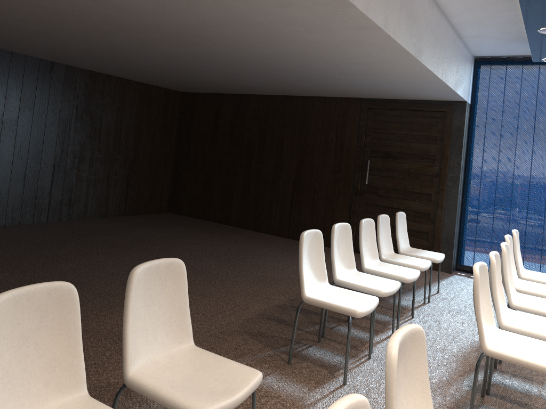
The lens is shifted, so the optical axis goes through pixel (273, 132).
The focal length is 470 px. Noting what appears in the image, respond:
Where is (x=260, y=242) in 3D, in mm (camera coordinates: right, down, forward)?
(-198, 1743, 7385)

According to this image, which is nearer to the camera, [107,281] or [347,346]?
[347,346]

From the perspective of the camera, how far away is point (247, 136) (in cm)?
860

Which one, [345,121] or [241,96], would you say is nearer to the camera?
[345,121]

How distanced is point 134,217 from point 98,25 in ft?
16.1

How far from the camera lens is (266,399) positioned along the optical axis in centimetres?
276

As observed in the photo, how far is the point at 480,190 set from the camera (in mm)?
6671

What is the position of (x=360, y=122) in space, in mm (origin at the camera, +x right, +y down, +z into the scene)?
(1396, -155, 7482)

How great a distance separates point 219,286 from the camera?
488 cm

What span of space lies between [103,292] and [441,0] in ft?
14.2

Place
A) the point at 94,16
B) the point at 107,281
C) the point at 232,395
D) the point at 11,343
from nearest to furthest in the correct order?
the point at 11,343 → the point at 232,395 → the point at 94,16 → the point at 107,281

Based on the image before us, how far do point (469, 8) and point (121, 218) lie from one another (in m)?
6.40

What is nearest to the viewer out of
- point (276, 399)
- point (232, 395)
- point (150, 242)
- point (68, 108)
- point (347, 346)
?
point (232, 395)

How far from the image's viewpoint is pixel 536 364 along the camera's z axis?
99.8 inches

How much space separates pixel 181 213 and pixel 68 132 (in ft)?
9.29

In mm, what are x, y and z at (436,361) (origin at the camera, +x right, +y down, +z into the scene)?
(1242, 1746, 3552)

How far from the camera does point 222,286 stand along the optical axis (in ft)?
16.0

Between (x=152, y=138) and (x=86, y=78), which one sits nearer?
(x=86, y=78)

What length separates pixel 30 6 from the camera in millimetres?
3933

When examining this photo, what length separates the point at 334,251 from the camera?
3886 mm

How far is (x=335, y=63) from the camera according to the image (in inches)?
196

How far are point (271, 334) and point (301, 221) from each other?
415 centimetres

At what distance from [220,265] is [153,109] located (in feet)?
13.6
